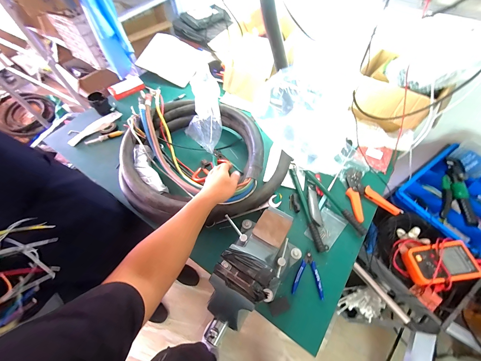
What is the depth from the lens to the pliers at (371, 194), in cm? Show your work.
Opposite edges: (348, 168), (396, 215)
Real size across the view ~ 21.3 cm
Apparent size = sqrt((396 - 348)**2 + (215 - 168)**2) = 67 px
Focal length ~ 220 px
Depth = focal length * real size / apparent size = 220 * 21.3 / 67 = 69.9 cm
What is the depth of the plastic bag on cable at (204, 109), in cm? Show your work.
Opposite edges: (208, 64), (200, 145)
Real size across the view ~ 30.4 cm
Apparent size = sqrt((208 - 200)**2 + (145 - 64)**2) = 81 px
Depth = focal length * real size / apparent size = 220 * 30.4 / 81 = 82.6 cm
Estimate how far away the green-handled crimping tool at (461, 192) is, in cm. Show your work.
Opposite edges: (448, 157), (444, 221)
Real size across the view ~ 22.9 cm
Apparent size = sqrt((448 - 444)**2 + (221 - 157)**2) = 64 px
Depth = focal length * real size / apparent size = 220 * 22.9 / 64 = 78.7 cm
